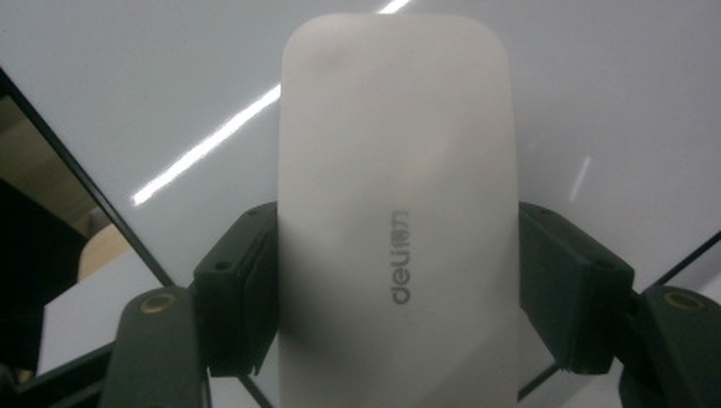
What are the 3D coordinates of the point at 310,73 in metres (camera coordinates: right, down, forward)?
(-0.013, -0.033, 0.095)

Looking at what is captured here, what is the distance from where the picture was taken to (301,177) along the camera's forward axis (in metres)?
0.09

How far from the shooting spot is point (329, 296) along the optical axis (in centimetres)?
9.1

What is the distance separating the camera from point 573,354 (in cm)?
7.2

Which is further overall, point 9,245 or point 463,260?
point 9,245

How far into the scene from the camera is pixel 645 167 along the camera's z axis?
0.14 metres

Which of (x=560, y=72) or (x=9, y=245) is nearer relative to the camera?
(x=560, y=72)

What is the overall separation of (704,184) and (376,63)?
0.457 ft

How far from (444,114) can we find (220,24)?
7.7 cm

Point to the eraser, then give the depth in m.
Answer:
(397, 211), 0.093 m

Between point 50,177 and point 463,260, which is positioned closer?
point 463,260

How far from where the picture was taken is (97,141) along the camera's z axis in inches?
4.39

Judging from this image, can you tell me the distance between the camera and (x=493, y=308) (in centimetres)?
9.2

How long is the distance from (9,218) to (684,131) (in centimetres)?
137.8

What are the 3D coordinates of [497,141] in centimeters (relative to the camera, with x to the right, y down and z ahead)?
(3.5, -1.6, 9.5)

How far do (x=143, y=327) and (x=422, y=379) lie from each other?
6.3cm

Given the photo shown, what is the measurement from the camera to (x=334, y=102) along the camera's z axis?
94 millimetres

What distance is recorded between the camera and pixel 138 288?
29.4 cm
